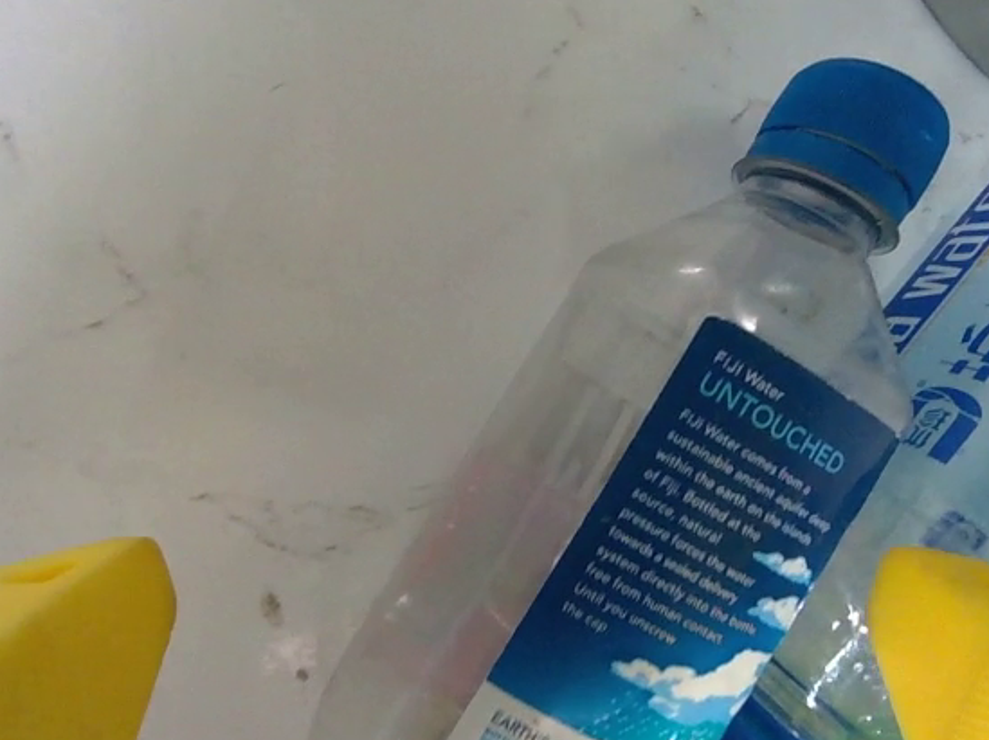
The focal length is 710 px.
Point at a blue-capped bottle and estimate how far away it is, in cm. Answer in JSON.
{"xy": [570, 638], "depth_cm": 10.0}
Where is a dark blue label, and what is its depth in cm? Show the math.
Position in the image: (662, 614)
Endpoints: (586, 736), (807, 373)
Apparent size = √((807 − 586)² + (736 − 373)²) = 425 px
True size ≈ 6.1 cm
Distance from the camera = focal length × true size / apparent size = 710 × 6.1 / 425 = 10.2 cm
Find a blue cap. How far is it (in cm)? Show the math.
Position in the image: (852, 121)
Endpoints: (776, 103), (931, 178)
Apparent size = √((931 − 776)² + (178 − 103)²) = 172 px
True size ≈ 2.9 cm
Distance from the camera = focal length × true size / apparent size = 710 × 2.9 / 172 = 12.0 cm
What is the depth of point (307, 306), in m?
0.137
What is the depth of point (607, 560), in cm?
9.9
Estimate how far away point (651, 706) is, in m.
0.102
